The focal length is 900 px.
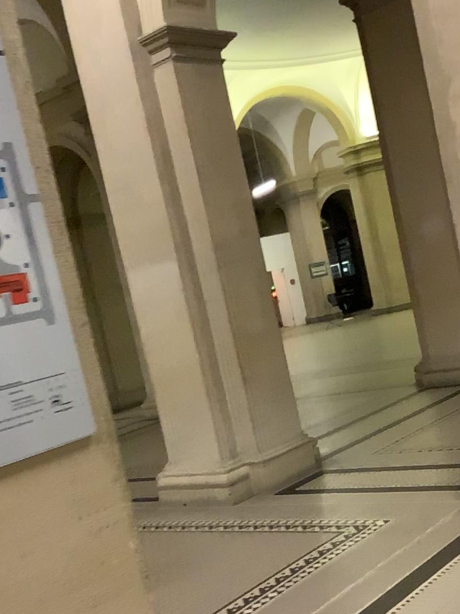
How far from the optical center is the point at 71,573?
1.65m

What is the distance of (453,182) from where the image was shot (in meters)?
4.86

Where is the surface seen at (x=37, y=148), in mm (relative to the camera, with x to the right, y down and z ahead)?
(-376, -308, 1799)

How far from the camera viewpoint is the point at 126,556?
1.76m

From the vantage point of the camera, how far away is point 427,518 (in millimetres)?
4760

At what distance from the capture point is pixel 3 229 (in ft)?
5.45

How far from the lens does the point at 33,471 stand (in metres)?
1.63

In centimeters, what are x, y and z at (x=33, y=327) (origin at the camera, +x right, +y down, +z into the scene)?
(-36, 4, 167)

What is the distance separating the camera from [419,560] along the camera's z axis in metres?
4.07

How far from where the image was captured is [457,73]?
15.4 ft

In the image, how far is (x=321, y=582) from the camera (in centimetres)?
411
